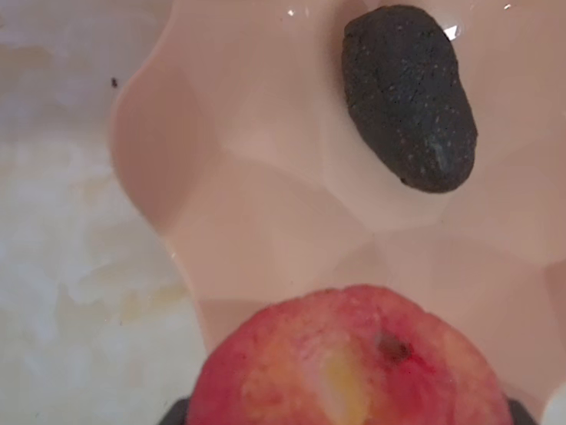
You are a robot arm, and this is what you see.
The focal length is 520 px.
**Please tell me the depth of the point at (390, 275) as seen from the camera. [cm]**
Roughly 24.6 centimeters.

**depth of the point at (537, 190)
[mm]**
About 252 millimeters.

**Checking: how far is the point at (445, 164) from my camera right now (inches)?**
The camera is 8.5 inches from the point at (445, 164).

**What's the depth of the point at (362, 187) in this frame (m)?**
0.252 meters from the camera.

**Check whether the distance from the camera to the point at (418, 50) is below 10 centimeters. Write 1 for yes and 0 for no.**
0

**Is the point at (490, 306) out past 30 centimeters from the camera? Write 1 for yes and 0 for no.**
0

